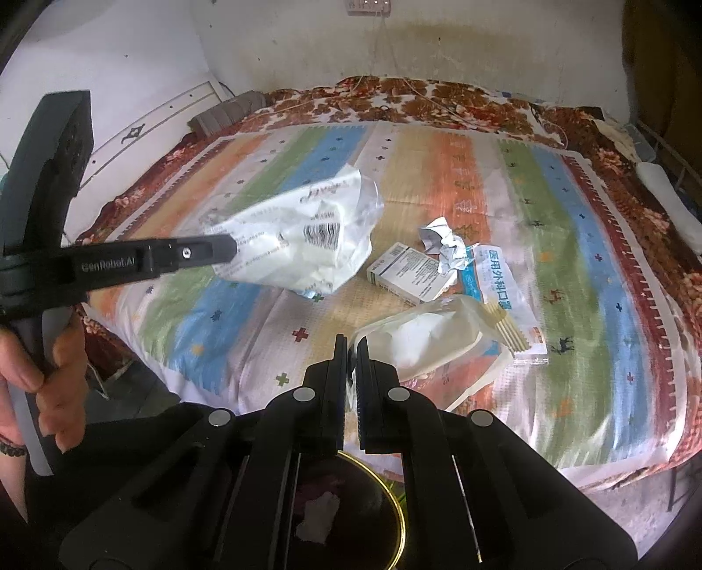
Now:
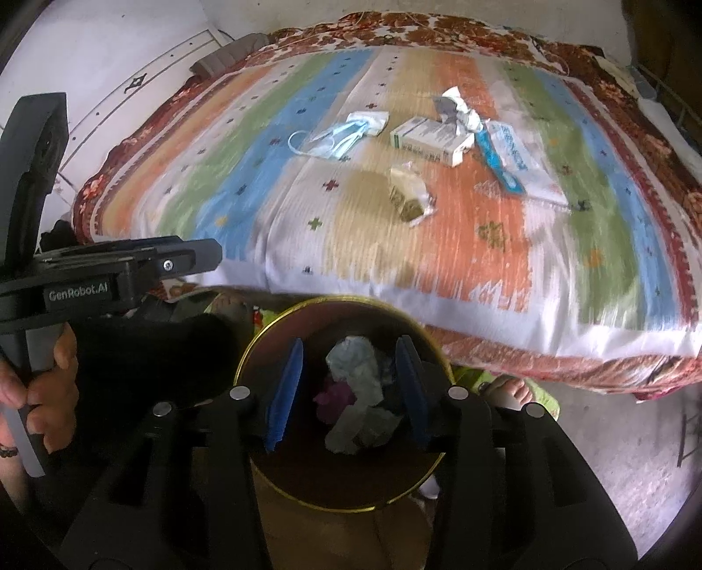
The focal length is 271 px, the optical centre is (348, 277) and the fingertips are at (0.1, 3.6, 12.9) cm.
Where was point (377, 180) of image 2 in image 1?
[346, 333]
